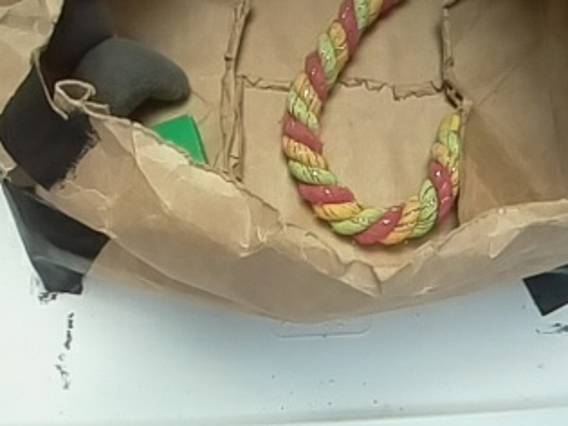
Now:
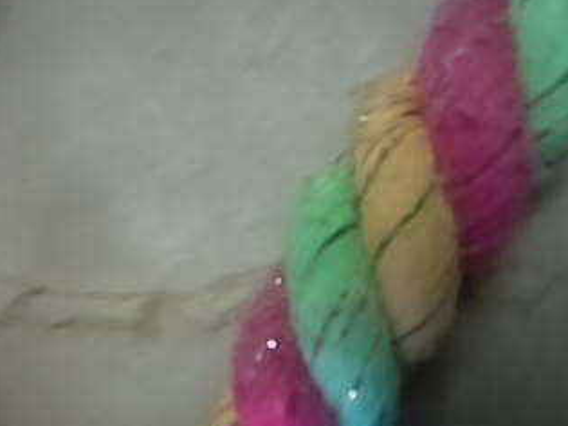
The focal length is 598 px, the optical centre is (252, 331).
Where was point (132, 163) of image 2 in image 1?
[292, 19]
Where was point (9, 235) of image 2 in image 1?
[254, 34]
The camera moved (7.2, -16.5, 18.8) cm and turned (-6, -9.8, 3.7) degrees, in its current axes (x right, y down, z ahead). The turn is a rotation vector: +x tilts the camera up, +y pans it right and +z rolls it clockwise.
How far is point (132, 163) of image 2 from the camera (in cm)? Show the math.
Same point in image 1: (292, 19)
Lens distortion: too large to triangulate
Depth by eye: about 7.9 cm
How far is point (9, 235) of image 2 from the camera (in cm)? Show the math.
Same point in image 1: (254, 34)
Lens distortion: small
Without the rotation = (254, 34) rotated by (6, 9.8, -3.7) degrees = (338, -56)
Disparity in x = 338 - 9 = 329 px
Pixels from centre = 338 - 252 = 86 px
Depth = (focal length * move right - pixels from centre * move ahead) / disparity = (598 * 7.2 - 86 * 18.8) / 329 = (4305.6 - 1616.8) / 329 = 2688.8 / 329 = 8.2 cm
